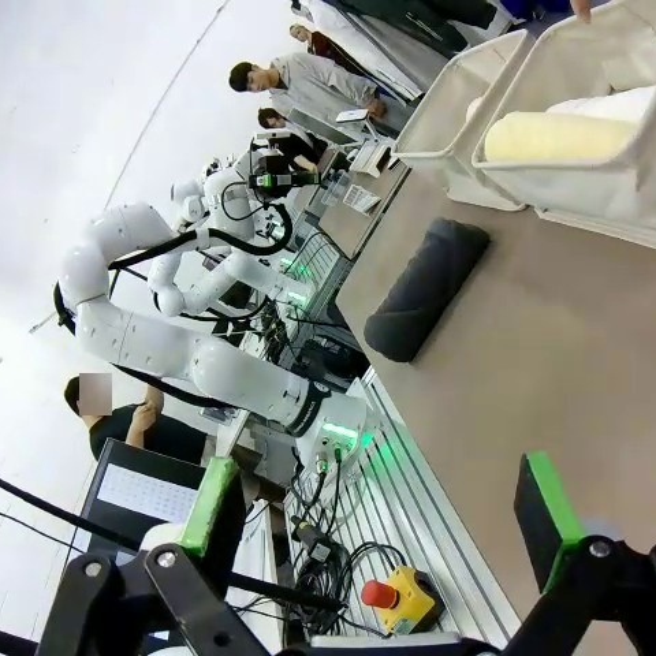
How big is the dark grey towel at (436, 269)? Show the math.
Actual span ≈ 20.9 cm
Endpoints: (382, 352), (466, 224)
Apparent span = √((466 - 382)² + (352 - 224)²) = 153 px
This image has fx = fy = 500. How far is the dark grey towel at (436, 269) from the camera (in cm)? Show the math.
Distance from the camera = focal length × actual span / apparent span = 500 × 20.9 / 153 = 68.3 cm
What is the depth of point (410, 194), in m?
1.047
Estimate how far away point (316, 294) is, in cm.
216.2
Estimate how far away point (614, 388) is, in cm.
38.2
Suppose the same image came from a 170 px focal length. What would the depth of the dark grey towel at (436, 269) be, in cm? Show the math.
Distance from the camera = focal length × actual span / apparent span = 170 × 20.9 / 153 = 23.2 cm
